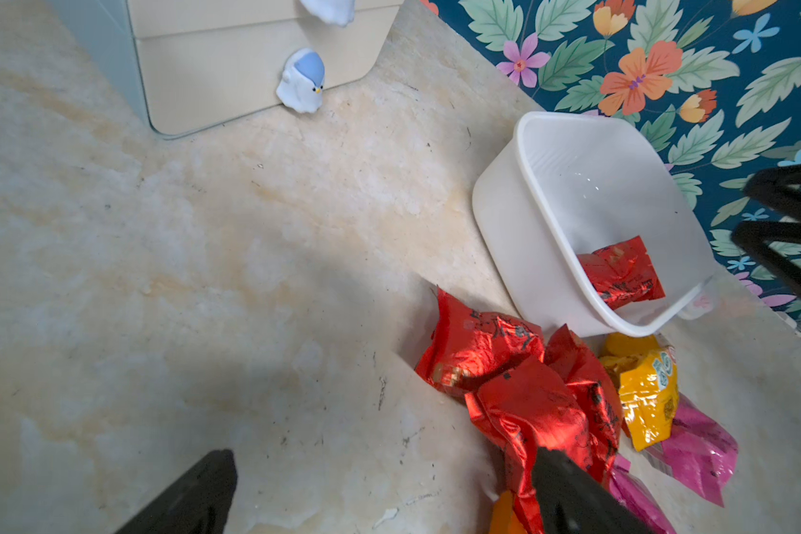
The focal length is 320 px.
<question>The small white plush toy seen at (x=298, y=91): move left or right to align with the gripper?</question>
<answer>right</answer>
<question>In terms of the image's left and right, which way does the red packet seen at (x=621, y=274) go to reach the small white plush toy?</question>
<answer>left</answer>
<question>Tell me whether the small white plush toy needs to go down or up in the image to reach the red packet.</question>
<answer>down</answer>
